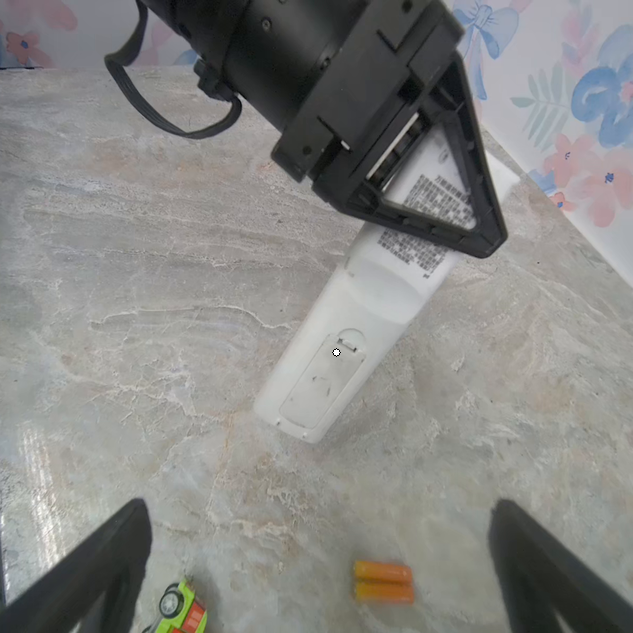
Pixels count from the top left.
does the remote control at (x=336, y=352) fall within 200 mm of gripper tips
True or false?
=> True
